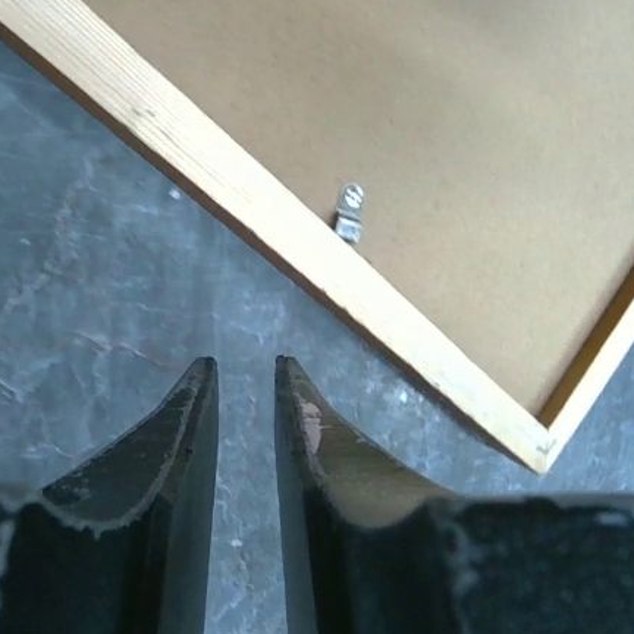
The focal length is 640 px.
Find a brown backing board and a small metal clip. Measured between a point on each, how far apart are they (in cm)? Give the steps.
Brown backing board: at (386, 91), depth ≈ 17.9 cm
Small metal clip: at (348, 228), depth ≈ 18.2 cm
Difference in the image plane ≈ 4.0 cm
Depth difference = 18.2 − 17.9 = 0.3 cm
Distance = √(difference in the image plane² + depth difference²) = √(4.0² + 0.3²) = 4.0 cm
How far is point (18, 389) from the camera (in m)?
0.164
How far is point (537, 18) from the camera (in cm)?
19.8
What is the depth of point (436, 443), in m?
0.238
